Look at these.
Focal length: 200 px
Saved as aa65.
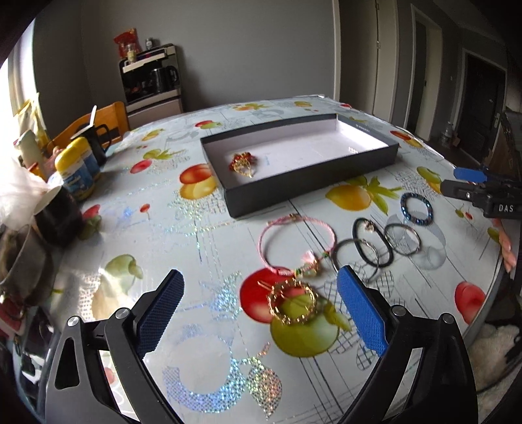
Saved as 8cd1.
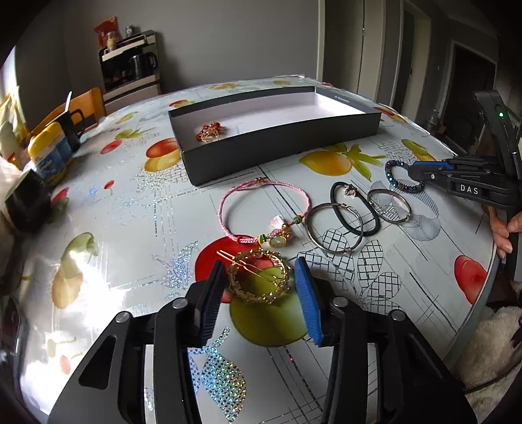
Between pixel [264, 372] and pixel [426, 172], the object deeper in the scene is pixel [426, 172].
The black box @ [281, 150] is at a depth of 8.3 inches.
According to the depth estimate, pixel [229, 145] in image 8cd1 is 7.0 inches from the camera.
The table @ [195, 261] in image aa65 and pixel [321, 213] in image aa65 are 5.7 inches apart.
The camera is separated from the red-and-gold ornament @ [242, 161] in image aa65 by 11.2 inches.
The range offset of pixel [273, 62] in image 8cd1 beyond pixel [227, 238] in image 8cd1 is 42.8 inches.
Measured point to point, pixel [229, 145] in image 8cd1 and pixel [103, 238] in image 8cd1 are 6.0 inches apart.
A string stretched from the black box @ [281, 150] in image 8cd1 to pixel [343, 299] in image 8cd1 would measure 6.8 inches.
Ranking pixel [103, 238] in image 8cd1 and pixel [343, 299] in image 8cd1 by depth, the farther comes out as pixel [103, 238] in image 8cd1.
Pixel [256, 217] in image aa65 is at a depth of 8.7 inches.
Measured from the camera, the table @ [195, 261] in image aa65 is 7.2 inches away.
